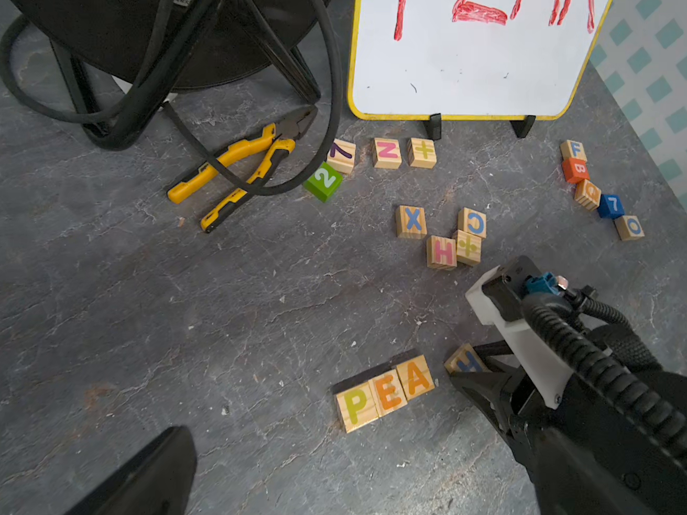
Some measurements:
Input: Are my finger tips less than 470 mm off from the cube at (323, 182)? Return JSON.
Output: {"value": true}
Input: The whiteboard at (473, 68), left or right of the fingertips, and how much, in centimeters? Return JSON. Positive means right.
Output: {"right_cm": 13.2}
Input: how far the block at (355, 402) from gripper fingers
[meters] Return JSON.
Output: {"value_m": 0.208}
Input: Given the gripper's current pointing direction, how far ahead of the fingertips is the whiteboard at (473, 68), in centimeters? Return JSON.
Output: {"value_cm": 39.6}
